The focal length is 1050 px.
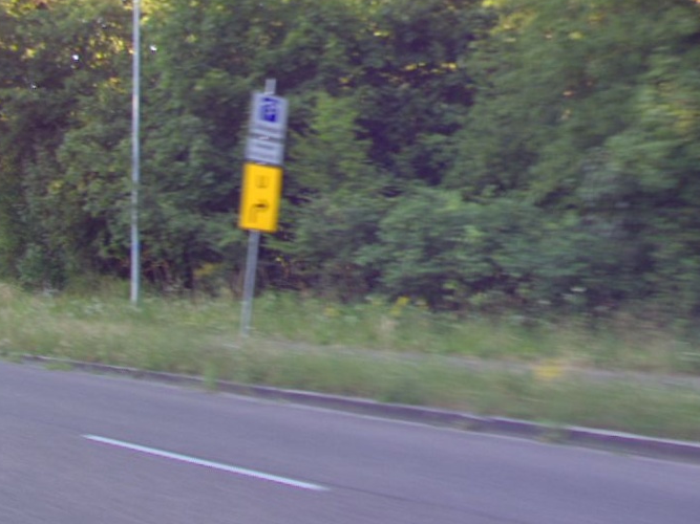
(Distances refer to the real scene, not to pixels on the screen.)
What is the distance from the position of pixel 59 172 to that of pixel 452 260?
15.7m

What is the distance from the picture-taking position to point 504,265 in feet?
57.2

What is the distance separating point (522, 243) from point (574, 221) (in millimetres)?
939

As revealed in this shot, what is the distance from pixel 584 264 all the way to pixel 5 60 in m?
20.2

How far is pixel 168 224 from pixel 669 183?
1261 centimetres

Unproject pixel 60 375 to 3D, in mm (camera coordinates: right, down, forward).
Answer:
(-4087, 1567, 15049)

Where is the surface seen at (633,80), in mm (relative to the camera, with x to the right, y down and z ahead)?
(4928, -3068, 17933)

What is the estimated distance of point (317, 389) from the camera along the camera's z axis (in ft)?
40.8

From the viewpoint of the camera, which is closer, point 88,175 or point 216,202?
point 216,202

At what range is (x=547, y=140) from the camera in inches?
759

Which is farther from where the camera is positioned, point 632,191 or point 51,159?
point 51,159

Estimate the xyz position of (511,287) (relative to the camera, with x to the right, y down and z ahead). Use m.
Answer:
(2.77, 0.43, 17.74)

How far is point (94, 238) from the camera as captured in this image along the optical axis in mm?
31733

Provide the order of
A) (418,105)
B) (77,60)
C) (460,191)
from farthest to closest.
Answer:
1. (77,60)
2. (418,105)
3. (460,191)

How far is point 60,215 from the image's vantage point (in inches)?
1191

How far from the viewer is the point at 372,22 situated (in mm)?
26358

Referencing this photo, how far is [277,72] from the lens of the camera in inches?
1005

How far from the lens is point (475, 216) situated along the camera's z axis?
18.0 m

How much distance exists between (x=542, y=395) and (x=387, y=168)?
14.9m

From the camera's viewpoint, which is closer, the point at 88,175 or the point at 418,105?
the point at 418,105

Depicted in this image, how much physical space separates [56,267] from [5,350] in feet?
47.3

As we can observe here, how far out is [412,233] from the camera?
62.4ft

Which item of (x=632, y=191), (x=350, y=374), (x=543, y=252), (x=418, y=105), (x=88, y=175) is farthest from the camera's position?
(x=88, y=175)
